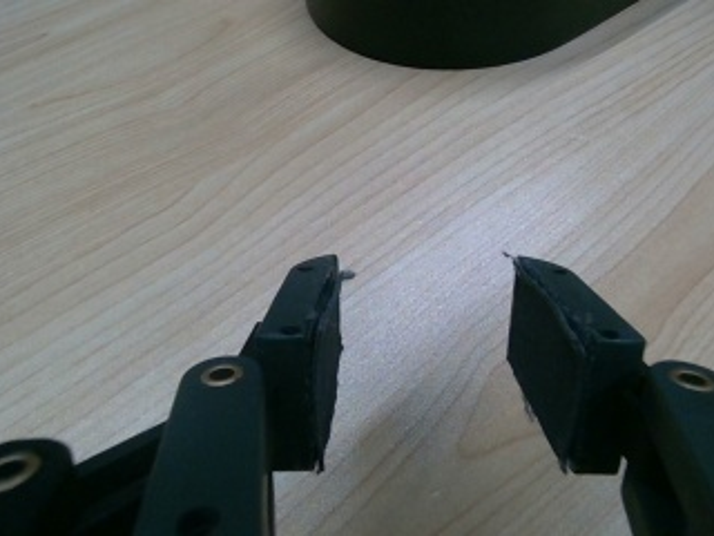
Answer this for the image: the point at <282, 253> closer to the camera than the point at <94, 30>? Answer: yes
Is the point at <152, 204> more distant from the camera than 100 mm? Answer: yes
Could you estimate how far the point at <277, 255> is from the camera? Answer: 159 mm
